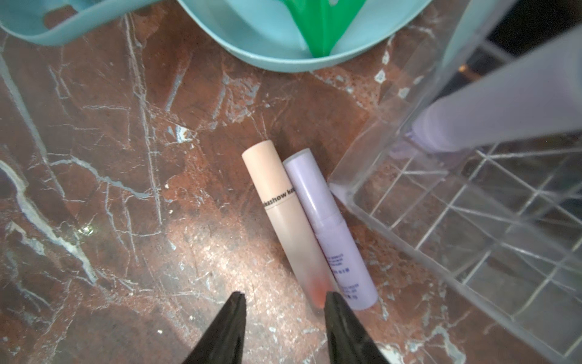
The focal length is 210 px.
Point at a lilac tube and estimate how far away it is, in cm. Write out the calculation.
Location: (308, 181)
Endpoints: (316, 237), (346, 223)
Size in pixels = √((346 - 316)² + (237 - 223)²) = 33 px
Physical size ≈ 1.7 cm
Distance = focal length · physical size / size in pixels = 210 · 1.7 / 33 = 10.8 cm
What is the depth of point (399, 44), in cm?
11.0
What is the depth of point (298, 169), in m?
0.106
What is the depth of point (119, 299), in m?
0.141
